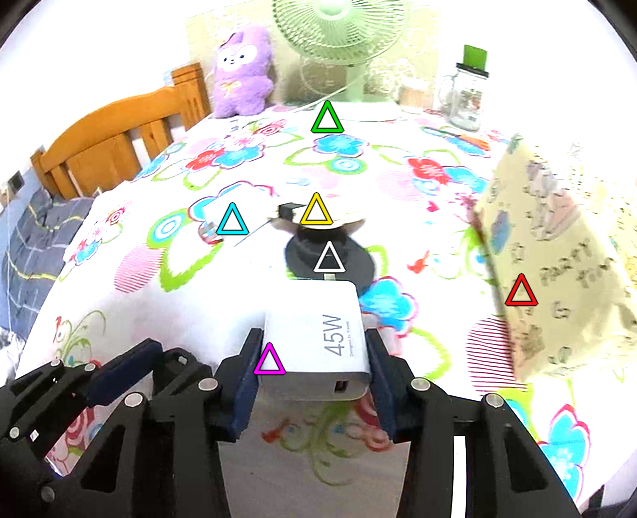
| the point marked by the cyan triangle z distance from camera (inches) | 7.2 |
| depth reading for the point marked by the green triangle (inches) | 16.6 |
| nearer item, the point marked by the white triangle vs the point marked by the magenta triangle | point marked by the magenta triangle |
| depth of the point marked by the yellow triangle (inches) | 6.8 |
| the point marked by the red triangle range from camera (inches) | 4.8 |
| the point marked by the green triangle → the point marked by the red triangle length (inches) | 16.7 |
